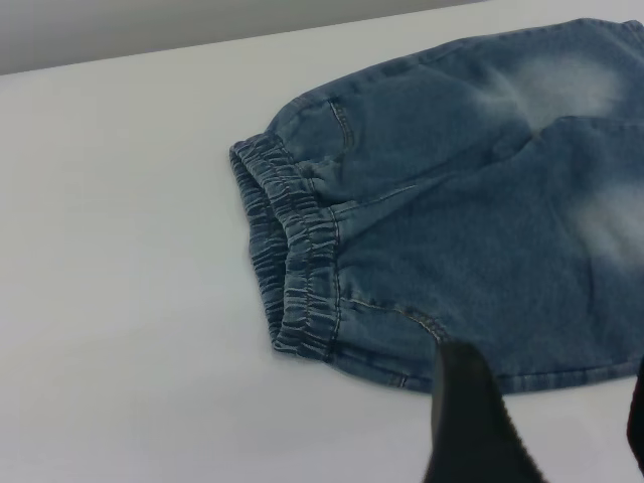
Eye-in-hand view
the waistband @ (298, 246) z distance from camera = 19.9 inches
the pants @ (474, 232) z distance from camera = 20.7 inches
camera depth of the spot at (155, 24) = 28.7 inches
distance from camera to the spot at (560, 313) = 19.1 inches
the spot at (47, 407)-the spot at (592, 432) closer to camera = the spot at (592, 432)
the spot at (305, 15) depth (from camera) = 30.5 inches
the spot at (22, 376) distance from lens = 18.4 inches
